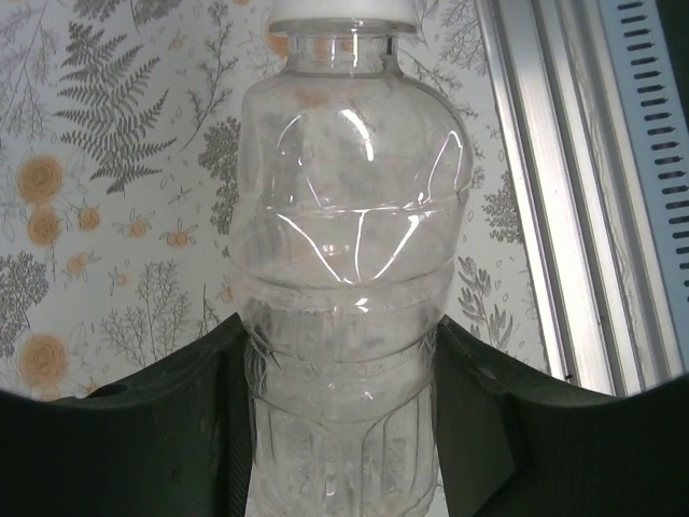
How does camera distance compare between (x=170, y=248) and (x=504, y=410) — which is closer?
(x=504, y=410)

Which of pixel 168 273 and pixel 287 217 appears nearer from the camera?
pixel 287 217

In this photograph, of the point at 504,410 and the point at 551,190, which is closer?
the point at 504,410

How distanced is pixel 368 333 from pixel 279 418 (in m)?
0.031

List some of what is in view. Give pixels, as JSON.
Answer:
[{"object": "cap", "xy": [342, 11]}]

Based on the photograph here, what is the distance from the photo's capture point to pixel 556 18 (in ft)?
1.054

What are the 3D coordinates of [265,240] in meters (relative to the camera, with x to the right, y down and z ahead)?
(-0.015, -0.004, 0.086)

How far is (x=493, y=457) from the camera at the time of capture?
69 mm

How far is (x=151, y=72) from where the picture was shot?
34.6 cm

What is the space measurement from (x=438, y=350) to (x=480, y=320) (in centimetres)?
20.7

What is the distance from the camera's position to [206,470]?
3.37 inches

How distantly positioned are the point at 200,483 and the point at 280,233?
0.052 metres

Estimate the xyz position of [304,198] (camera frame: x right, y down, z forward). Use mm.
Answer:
(-7, -12, 82)

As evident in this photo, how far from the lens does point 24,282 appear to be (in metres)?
0.337

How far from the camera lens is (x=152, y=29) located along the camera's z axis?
1.149ft

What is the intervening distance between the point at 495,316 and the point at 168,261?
9.86 inches

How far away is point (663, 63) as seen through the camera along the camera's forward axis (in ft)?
1.018

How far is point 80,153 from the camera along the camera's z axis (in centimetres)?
34.4
